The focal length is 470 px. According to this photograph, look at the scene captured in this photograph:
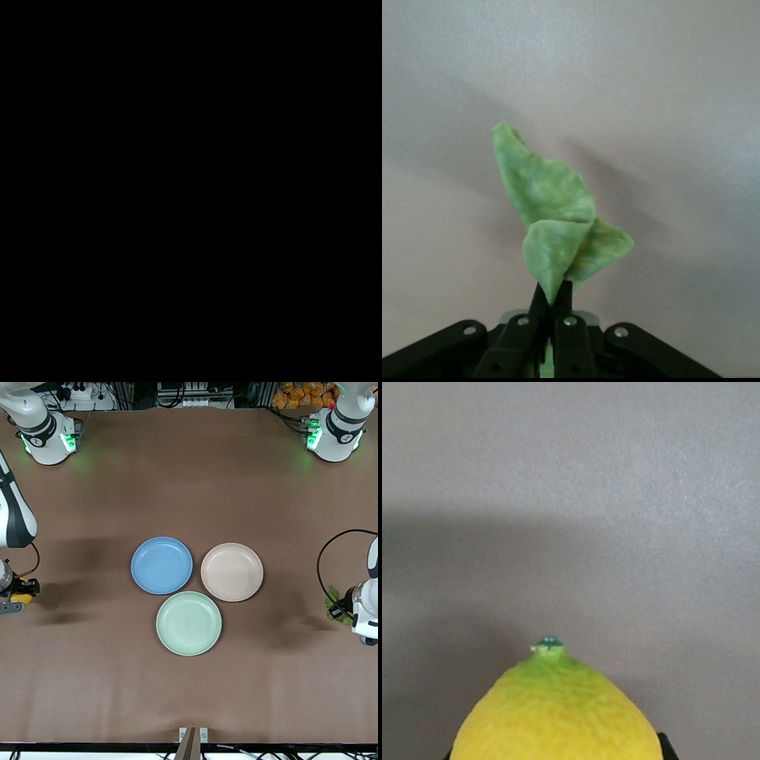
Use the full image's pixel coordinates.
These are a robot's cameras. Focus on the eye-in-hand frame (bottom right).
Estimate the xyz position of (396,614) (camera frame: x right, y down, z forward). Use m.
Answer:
(-0.076, 0.019, 0.207)

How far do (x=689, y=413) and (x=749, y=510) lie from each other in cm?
5.0

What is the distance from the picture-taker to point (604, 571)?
207 millimetres

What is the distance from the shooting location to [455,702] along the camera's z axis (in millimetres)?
213

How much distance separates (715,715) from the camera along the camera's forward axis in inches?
8.49

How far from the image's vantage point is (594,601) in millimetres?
208

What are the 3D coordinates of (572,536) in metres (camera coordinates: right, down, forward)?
(0.001, -0.015, 0.204)

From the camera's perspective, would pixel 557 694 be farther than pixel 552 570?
No

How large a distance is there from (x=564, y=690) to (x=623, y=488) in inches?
4.34

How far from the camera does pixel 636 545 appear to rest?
205 millimetres

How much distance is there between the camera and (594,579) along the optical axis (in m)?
0.207

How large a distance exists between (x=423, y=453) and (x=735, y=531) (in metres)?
0.139

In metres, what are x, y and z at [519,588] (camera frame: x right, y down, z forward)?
(-0.022, 0.008, 0.207)

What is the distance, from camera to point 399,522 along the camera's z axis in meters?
0.203

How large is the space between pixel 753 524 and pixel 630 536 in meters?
0.056

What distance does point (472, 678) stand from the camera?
21.1 cm

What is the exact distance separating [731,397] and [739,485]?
1.50 inches

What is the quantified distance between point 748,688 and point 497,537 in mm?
135

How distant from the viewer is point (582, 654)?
0.691ft

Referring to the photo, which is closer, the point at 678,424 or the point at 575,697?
the point at 575,697

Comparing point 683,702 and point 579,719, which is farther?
point 683,702
